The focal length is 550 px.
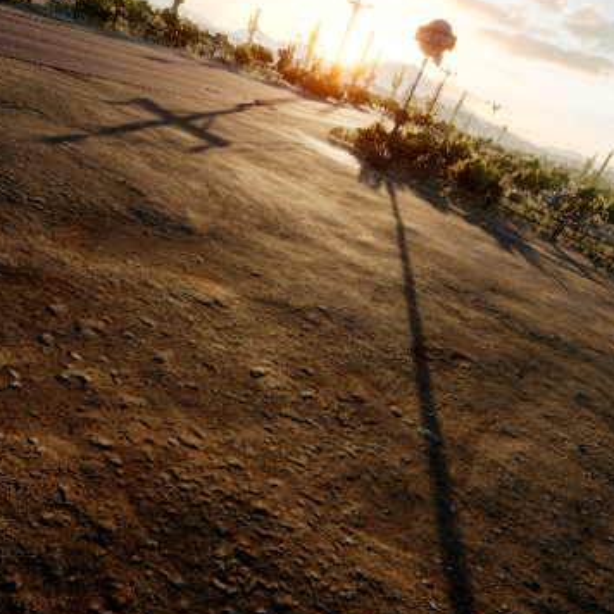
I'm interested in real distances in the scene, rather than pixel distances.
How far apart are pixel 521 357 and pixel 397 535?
468 centimetres

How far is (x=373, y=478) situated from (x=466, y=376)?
2.70 metres

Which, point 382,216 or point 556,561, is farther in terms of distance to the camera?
point 382,216

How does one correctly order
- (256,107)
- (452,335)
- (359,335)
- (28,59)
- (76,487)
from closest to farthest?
(76,487) < (359,335) < (452,335) < (28,59) < (256,107)

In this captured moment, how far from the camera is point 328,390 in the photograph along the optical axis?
4.76 metres

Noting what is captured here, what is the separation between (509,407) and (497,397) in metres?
0.17

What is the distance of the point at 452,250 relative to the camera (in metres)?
11.5

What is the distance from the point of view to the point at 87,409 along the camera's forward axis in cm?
331

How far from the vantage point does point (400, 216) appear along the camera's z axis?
12.8 m

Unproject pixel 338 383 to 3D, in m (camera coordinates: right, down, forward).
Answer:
(0.28, 0.71, 4.93)

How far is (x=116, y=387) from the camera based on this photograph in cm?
364

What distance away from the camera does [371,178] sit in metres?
16.5

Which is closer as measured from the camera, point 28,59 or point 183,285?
point 183,285

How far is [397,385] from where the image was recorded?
5373 mm

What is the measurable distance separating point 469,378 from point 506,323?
2.62 m

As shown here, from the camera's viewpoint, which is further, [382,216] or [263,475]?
[382,216]

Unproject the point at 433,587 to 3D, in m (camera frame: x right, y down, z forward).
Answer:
(0.75, 1.66, 3.11)

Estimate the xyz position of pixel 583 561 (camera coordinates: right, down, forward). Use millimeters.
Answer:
(2002, 1856, 3933)

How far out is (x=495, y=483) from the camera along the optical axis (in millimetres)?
4411

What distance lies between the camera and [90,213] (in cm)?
607

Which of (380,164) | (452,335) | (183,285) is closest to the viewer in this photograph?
(183,285)

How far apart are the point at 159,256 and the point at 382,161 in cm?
1406

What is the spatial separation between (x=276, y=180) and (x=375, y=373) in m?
6.57
